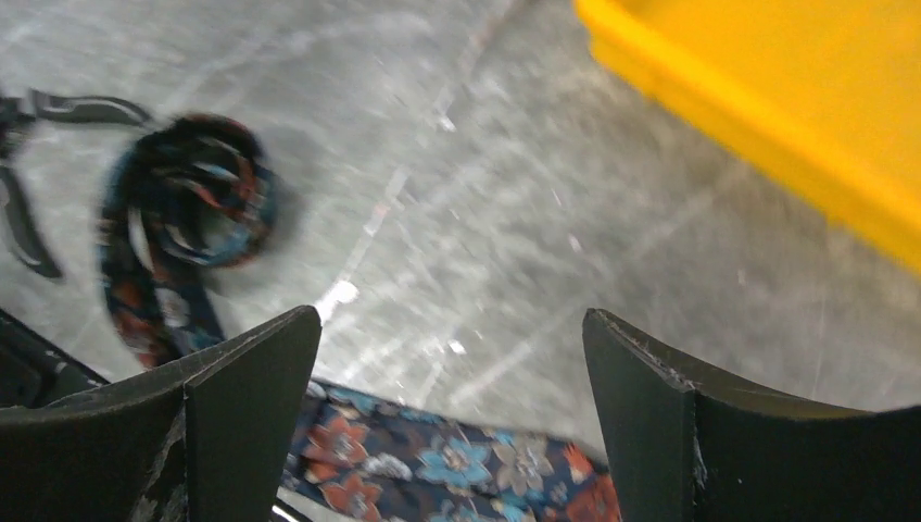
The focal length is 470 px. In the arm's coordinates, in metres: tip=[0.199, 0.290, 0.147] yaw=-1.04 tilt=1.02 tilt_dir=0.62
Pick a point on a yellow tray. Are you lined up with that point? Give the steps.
Yellow tray: pixel (787, 75)
Spot straight below the gripper: (493, 323)
Offset right in the picture ≈ 0.179 m
Offset up in the picture ≈ 0.150 m
Picture right, in the arm's axes = (cos(yaw), sin(yaw)) = (cos(-1.04), sin(-1.04)) = (0.506, -0.862)
Picture up, in the arm's axes = (-sin(yaw), cos(yaw)) = (0.862, 0.506)
Move = offset right × picture right + offset up × picture up = 0.179 × (0.506, -0.862) + 0.150 × (0.862, 0.506) = (0.220, -0.078) m
Goal = tip + move = (0.199, 0.290) + (0.220, -0.078) = (0.419, 0.212) m
Distance to move = √(0.220² + (-0.078)²) = 0.233 m
Lined up (within 0.02 m)? 0.233 ≥ 0.02, so no
